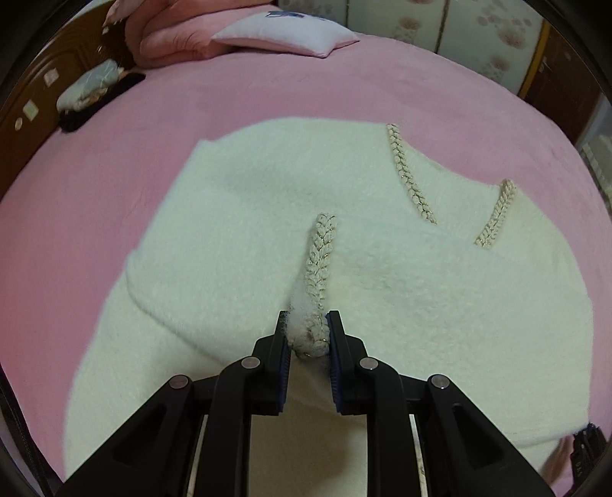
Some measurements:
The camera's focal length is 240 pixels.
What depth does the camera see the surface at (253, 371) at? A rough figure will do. It's roughly 3 inches from the lens.
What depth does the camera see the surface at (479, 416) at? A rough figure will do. It's roughly 2 inches from the lens.
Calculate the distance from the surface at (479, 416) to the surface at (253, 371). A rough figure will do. My estimate is 3 inches.
